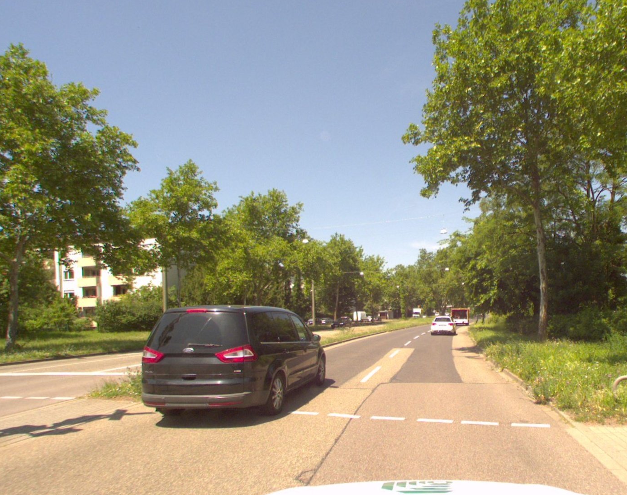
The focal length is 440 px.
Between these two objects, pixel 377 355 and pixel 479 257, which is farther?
pixel 479 257

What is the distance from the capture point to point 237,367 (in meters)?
5.67

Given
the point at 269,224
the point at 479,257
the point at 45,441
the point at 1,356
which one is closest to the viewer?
the point at 45,441

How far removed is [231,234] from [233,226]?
2.35ft

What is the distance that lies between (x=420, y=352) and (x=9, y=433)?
12.6 m

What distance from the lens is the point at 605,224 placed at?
19945mm

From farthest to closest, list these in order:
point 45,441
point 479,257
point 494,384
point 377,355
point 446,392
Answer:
point 479,257 → point 377,355 → point 494,384 → point 446,392 → point 45,441

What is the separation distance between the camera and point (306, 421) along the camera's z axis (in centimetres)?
607

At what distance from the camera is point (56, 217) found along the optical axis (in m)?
25.8

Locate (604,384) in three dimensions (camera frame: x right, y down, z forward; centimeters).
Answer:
(437, 199, 565)

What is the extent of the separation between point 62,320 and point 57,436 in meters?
55.1

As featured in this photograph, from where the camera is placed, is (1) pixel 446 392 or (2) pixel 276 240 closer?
(1) pixel 446 392

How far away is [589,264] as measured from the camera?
17916mm

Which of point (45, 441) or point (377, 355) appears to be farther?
point (377, 355)

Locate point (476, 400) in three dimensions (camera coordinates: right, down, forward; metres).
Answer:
(2.73, 2.51, 6.74)

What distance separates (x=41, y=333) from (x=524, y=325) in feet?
137

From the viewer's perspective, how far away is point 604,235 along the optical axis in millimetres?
21244

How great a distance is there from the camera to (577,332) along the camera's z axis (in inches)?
665

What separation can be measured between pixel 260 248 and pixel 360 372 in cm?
3401

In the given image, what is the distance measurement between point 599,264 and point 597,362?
12.0 m

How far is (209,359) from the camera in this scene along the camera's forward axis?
5445 millimetres

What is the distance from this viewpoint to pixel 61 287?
70280 millimetres

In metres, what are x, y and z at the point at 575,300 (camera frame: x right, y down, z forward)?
(13.17, 2.45, 19.79)
